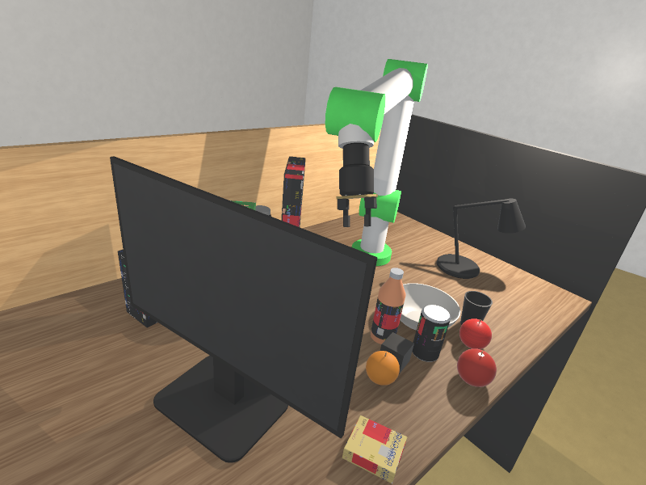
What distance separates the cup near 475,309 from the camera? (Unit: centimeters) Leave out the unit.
102.9
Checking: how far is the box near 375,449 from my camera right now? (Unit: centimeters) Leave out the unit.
69.8
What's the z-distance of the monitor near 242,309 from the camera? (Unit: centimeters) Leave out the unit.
63.8
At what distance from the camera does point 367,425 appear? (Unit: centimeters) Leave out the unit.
73.9
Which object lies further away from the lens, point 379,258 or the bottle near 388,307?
point 379,258
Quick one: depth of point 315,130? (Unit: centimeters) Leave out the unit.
142.1
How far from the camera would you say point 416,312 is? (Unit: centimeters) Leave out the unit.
110.7
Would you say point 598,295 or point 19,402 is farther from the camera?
point 598,295
